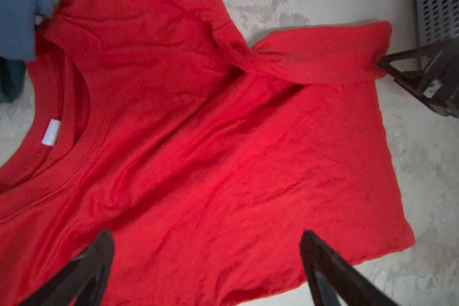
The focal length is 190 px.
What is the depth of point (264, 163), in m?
0.273
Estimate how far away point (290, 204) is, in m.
0.277
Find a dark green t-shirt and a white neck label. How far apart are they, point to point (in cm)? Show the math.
Dark green t-shirt: pixel (3, 82), depth ≈ 19.3 cm
White neck label: pixel (50, 132), depth ≈ 20.6 cm
Gap across the image ≈ 6.0 cm
Depth gap = 20.6 − 19.3 = 1.3 cm
Total distance = √(gap across the image² + depth gap²) = √(6.0² + 1.3²) = 6.1 cm
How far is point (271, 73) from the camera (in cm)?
24.0
